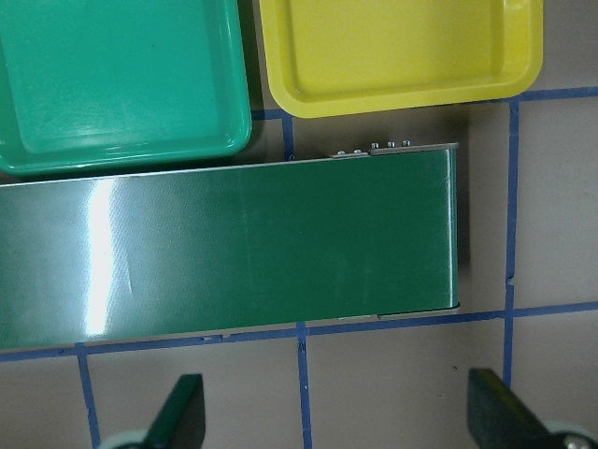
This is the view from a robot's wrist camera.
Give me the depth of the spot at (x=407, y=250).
Around 15.7 in.
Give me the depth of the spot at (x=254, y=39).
Around 16.7 in.
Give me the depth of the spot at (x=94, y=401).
Around 19.4 in.
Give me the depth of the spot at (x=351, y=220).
Around 15.4 in.
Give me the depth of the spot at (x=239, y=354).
Around 19.2 in.
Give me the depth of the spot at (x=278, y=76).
Around 16.0 in.
